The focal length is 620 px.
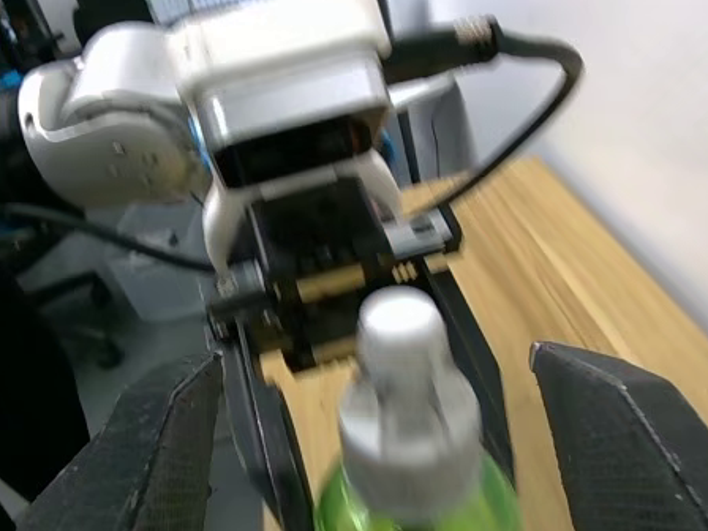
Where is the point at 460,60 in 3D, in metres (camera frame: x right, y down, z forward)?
(0.032, -0.061, 0.191)

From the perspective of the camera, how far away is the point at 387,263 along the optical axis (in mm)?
173

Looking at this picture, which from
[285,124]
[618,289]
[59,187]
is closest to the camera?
[285,124]

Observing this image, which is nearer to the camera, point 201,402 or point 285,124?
point 201,402

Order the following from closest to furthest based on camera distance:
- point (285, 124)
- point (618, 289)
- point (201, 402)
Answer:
point (201, 402)
point (285, 124)
point (618, 289)

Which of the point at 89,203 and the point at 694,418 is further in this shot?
the point at 89,203

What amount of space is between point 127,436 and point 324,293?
110 millimetres

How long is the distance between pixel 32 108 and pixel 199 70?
0.146m

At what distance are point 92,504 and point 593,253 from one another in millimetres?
473

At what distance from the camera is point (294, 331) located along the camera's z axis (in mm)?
183

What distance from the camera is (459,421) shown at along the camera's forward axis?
10.7 centimetres

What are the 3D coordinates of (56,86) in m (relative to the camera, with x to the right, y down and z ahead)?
(-0.124, -0.074, 0.256)

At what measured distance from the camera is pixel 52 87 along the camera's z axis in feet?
0.832

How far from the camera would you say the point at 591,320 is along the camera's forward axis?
41.8cm

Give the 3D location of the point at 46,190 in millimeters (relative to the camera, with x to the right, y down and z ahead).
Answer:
(-133, -32, 263)

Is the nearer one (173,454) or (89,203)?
(173,454)

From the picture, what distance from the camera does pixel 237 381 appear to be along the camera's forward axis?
168 millimetres

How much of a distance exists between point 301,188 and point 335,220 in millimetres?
14

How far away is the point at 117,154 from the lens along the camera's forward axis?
0.251 metres

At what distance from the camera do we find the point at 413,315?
0.099m

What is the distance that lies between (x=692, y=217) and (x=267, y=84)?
0.387m

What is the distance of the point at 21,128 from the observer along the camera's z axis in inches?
9.77

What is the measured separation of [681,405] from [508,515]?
0.064m
